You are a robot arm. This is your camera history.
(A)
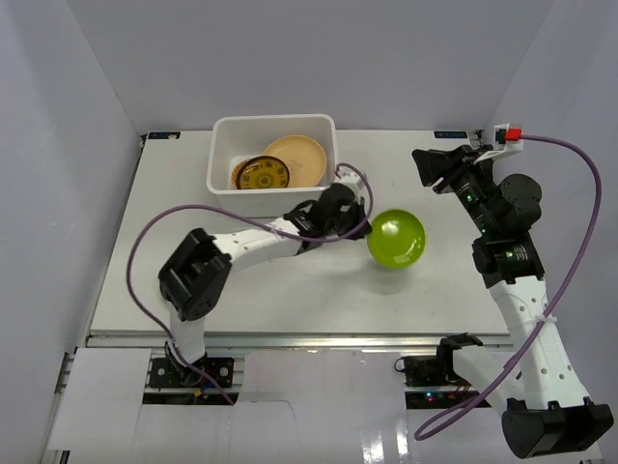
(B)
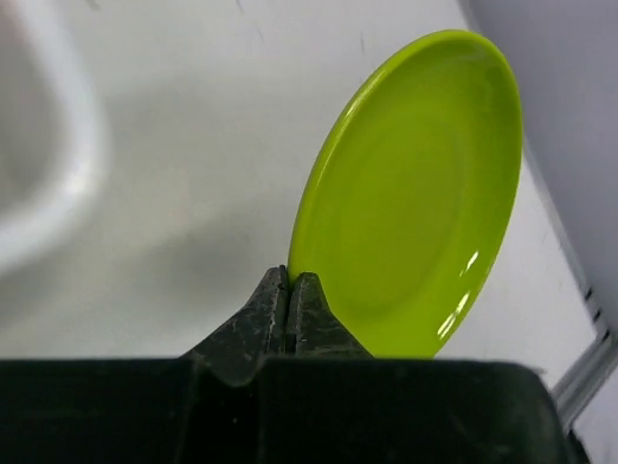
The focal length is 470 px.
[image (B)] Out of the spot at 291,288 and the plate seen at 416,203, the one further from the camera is the plate seen at 416,203.
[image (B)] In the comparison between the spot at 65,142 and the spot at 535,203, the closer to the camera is the spot at 65,142.
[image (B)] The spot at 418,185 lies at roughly 7.5 in from the camera.
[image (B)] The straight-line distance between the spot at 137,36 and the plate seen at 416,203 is 9.6 in.
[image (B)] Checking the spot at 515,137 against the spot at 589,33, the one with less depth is the spot at 515,137.
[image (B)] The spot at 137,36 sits 12.7 in from the camera.
